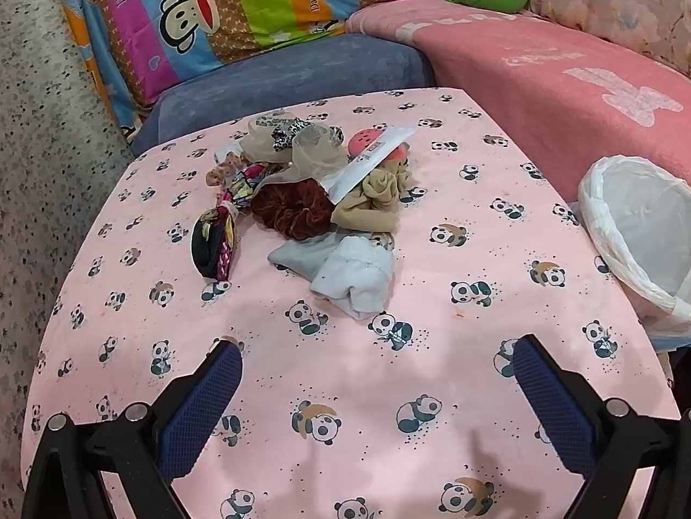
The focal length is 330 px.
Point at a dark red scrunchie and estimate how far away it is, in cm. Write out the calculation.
Location: (297, 209)
Opposite edges: (289, 183), (296, 240)
Size in the image = √((296 − 289)² + (240 − 183)²) = 57 px
True size ≈ 5.7 cm
Distance from the camera = focal length × true size / size in the image = 330 × 5.7 / 57 = 33.0 cm
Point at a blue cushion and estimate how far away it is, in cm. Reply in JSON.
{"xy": [345, 64], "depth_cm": 76.8}
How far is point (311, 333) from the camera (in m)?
0.262
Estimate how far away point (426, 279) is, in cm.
28.8
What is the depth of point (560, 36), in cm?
74.9
